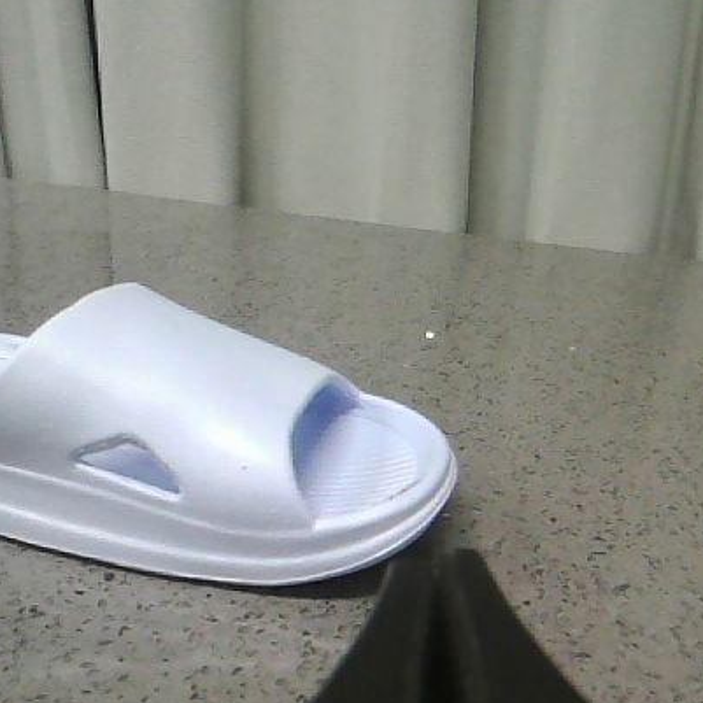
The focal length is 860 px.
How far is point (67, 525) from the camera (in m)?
0.25
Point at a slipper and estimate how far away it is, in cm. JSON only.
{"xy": [144, 437], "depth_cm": 24.1}
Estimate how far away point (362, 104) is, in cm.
59.5
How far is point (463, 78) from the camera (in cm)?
57.7
